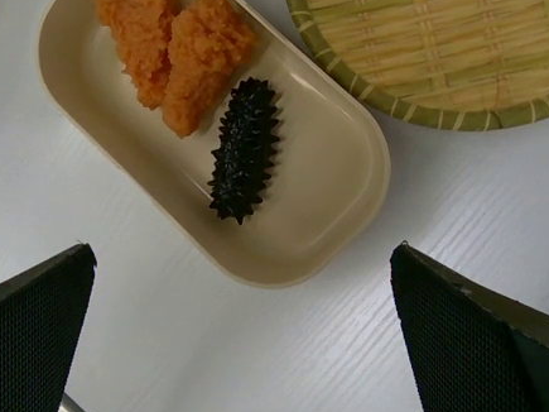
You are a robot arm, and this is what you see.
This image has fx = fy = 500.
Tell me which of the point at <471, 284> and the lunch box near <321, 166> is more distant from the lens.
I'd go with the lunch box near <321, 166>.

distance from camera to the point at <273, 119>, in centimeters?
It's roughly 25.5 cm from the lens.

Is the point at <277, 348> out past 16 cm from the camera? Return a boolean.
true

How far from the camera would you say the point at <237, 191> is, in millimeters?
The depth is 249 mm.

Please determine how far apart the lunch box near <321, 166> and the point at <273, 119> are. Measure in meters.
Looks like 0.036 m.

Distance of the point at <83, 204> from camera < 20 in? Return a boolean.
true

